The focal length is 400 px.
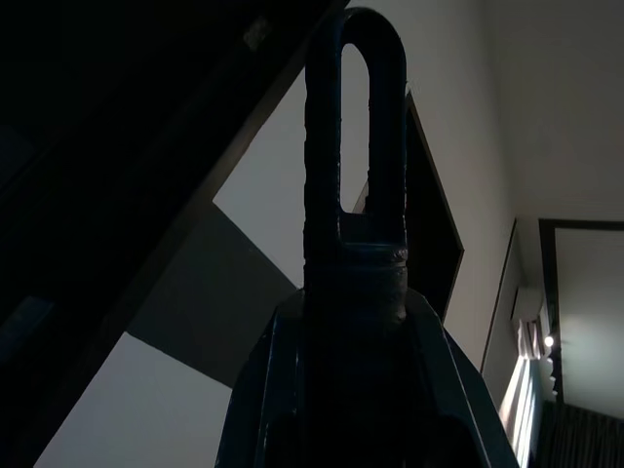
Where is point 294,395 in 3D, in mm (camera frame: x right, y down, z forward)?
(-3, 28, 67)

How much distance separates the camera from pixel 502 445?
0.200ft

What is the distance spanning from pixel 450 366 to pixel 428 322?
0.038 ft

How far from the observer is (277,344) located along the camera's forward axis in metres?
0.08

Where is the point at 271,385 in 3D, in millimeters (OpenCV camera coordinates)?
(-7, 27, 68)

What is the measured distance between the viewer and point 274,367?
0.07 m

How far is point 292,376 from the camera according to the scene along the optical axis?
7.0 centimetres

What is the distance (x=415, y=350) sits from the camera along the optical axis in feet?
0.24

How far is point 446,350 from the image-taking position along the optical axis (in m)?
0.07

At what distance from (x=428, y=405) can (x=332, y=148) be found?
1.87 inches

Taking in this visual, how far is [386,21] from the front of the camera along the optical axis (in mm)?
77

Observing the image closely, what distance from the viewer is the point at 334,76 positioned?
0.236 ft

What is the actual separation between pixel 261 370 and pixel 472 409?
0.04 m

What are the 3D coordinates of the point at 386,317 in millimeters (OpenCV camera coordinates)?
(15, 16, 75)

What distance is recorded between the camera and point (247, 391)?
0.07 meters

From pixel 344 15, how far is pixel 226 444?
3.04 inches
